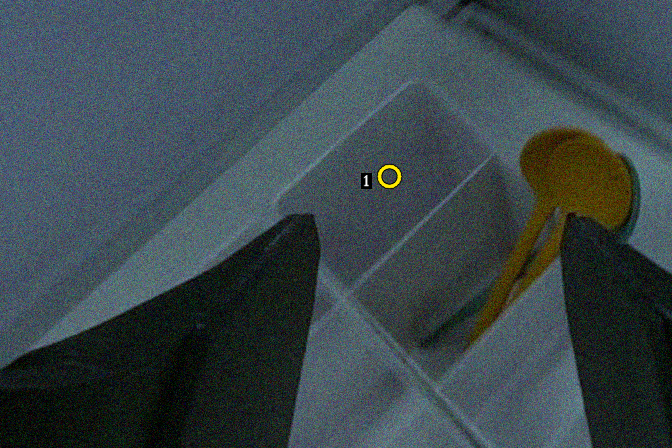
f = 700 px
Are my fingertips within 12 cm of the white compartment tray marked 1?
no
